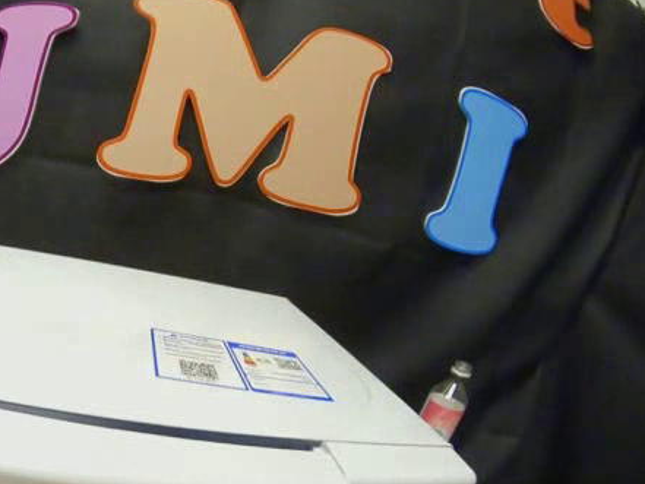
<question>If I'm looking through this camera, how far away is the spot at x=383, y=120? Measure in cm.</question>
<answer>63.9 centimetres</answer>
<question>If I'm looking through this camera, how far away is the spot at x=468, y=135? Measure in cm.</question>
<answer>67.0 centimetres</answer>
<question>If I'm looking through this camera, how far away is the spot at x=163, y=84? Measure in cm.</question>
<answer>54.6 centimetres</answer>
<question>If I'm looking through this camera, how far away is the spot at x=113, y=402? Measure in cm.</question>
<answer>14.1 centimetres</answer>
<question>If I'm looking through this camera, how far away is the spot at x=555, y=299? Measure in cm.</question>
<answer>78.0 centimetres</answer>
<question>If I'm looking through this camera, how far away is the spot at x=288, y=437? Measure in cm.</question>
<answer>16.0 centimetres</answer>
